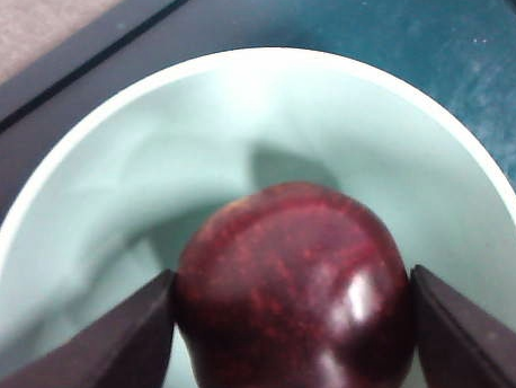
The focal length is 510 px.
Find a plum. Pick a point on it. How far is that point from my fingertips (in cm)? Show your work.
Where the fingertips would meet: pixel (299, 282), depth ~ 12.3 cm
Plum: pixel (293, 307), depth ~ 9.8 cm
Ahead = object depth - fingertip depth = 9.8 - 12.3 = -2.5 cm
Right of the fingertips ~ -0.1 cm
Down from the fingertips ~ -0.1 cm
Total distance = sqrt(ahead**2 + right**2 + down**2) = sqrt((-2.5)**2 + (-0.1)**2 + (-0.1)**2) = 2.5 cm
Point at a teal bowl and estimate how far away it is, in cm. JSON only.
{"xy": [266, 62], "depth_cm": 11.6}
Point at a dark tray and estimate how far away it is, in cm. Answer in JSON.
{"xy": [468, 24], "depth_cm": 18.6}
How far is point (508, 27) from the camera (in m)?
0.19
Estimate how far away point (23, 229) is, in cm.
10.2
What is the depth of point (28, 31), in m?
0.16
